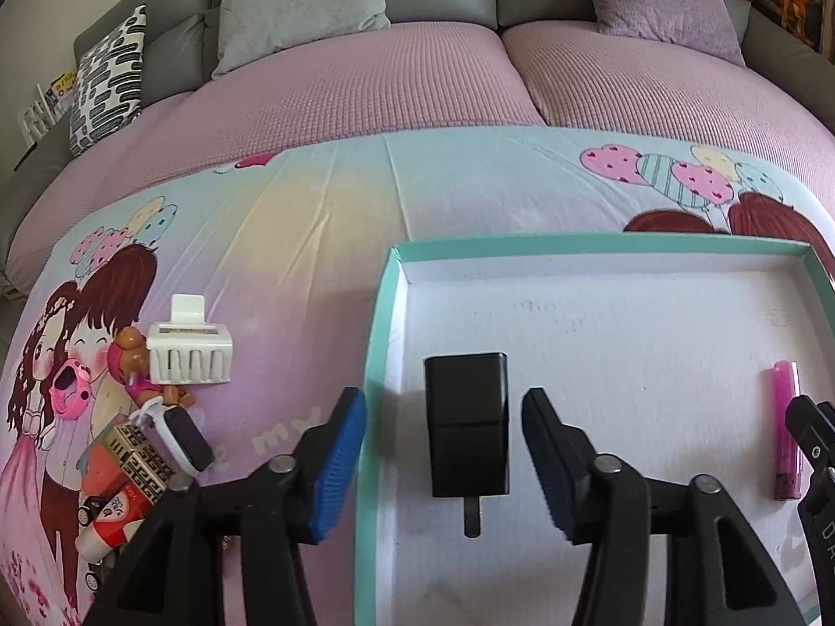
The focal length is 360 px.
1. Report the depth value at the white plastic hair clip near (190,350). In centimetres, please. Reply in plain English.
Relative to the camera, the white plastic hair clip near (190,350) sits at a depth of 15.4 centimetres.
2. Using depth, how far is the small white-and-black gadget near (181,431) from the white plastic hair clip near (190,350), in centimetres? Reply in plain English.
The distance from the small white-and-black gadget near (181,431) to the white plastic hair clip near (190,350) is 4.4 centimetres.
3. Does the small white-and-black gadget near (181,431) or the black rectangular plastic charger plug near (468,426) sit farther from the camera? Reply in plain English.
For the small white-and-black gadget near (181,431) versus the black rectangular plastic charger plug near (468,426), the deeper object is the small white-and-black gadget.
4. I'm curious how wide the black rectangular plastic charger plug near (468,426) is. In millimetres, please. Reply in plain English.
For the black rectangular plastic charger plug near (468,426), the width is 27 millimetres.
